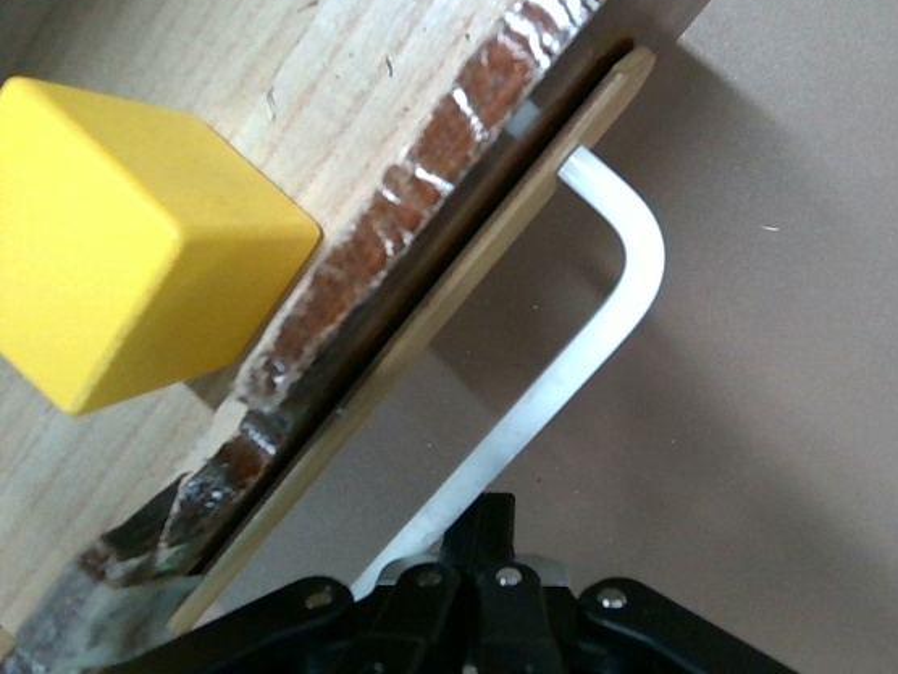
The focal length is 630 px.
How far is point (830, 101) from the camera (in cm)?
24.1
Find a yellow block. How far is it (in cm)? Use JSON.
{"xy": [152, 249], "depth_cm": 10.1}
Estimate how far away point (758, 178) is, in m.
0.250
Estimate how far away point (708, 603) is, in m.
0.270
